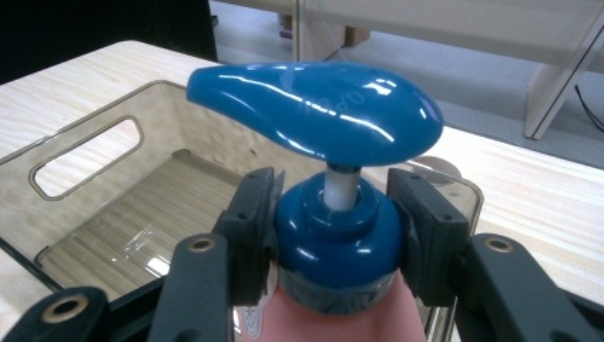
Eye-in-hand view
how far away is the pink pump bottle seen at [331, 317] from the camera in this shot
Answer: About 0.076 m.
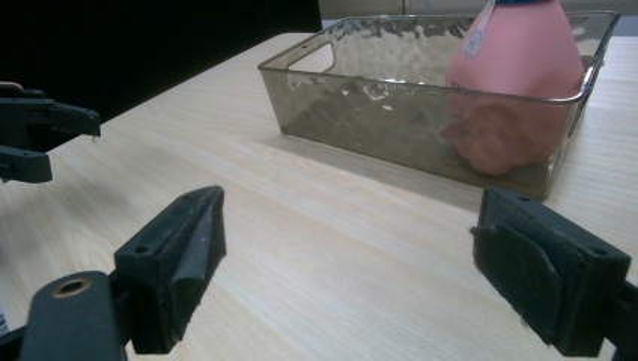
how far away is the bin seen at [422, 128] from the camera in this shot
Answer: About 0.239 m.
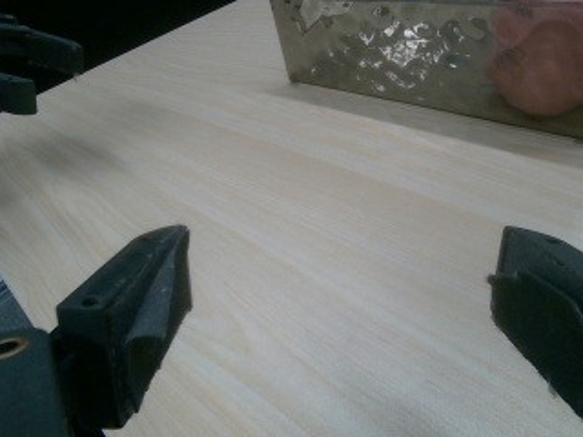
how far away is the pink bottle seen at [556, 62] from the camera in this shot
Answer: About 0.210 m.
